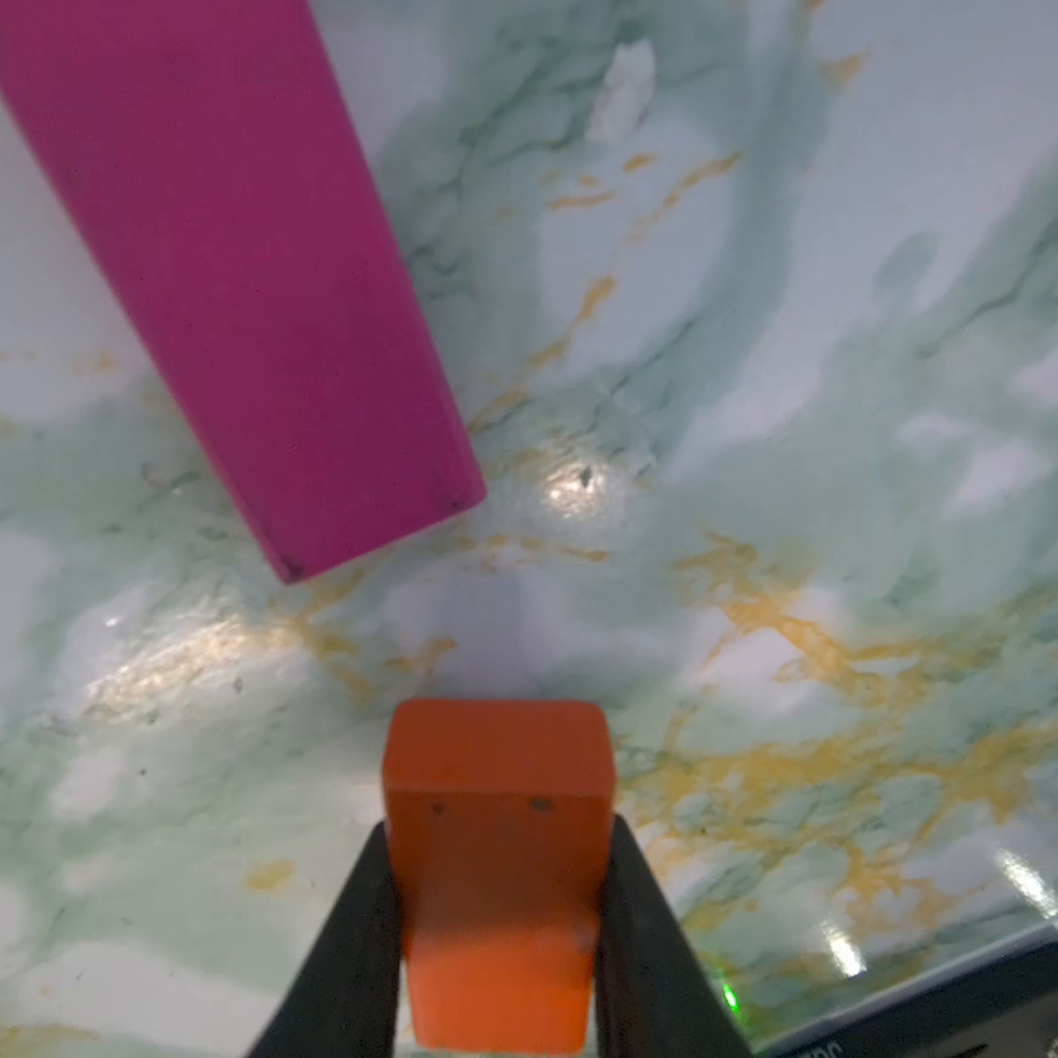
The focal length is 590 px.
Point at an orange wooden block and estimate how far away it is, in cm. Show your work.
Location: (495, 773)
Edges: (394, 874), (604, 877)
Size in the image = √((604 − 394)² + (877 − 874)²) = 210 px
True size ≈ 2.8 cm
Depth = focal length × true size ÷ size in the image = 590 × 2.8 ÷ 210 = 7.9 cm
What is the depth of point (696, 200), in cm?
7.9
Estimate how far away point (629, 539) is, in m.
0.10
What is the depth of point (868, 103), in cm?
7.8
